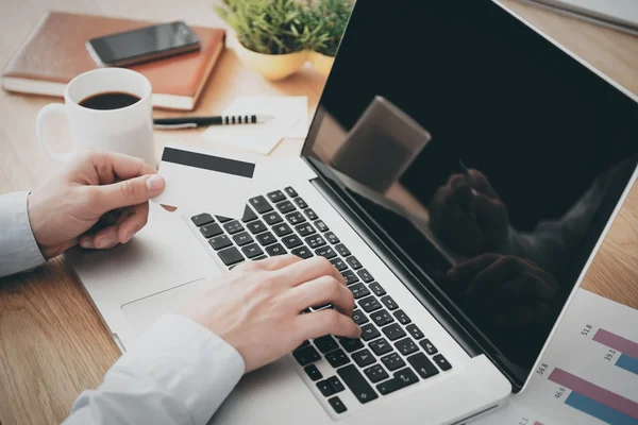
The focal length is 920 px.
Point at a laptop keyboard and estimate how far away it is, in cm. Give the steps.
Position in the image: (372, 310)
Opposite edges: (247, 206), (408, 385)
Span in the image = sqrt((408 - 247)^2 + (385 - 206)^2) = 241 px
Real span ≈ 21.1 cm
Distance = focal length * real span / span in the image = 920 * 21.1 / 241 = 80.5 cm
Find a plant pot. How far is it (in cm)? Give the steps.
Position in the image: (270, 62)
Opposite edges: (237, 55), (300, 67)
Span in the image = sqrt((300 - 237)^2 + (67 - 55)^2) = 64 px
Real span ≈ 7.3 cm
Distance = focal length * real span / span in the image = 920 * 7.3 / 64 = 104.9 cm
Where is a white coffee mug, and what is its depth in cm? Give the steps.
Position in the image: (104, 121)
Opposite edges: (36, 120), (151, 114)
Span in the image = sqrt((151 - 36)^2 + (120 - 114)^2) = 115 px
Real span ≈ 11.0 cm
Distance = focal length * real span / span in the image = 920 * 11.0 / 115 = 88.0 cm
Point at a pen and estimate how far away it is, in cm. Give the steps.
Position in the image: (210, 121)
Opposite edges: (153, 123), (273, 117)
Span in the image = sqrt((273 - 153)^2 + (123 - 117)^2) = 120 px
Real span ≈ 13.0 cm
Distance = focal length * real span / span in the image = 920 * 13.0 / 120 = 99.7 cm
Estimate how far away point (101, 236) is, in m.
0.826
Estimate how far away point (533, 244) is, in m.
0.750
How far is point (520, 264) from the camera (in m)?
0.760
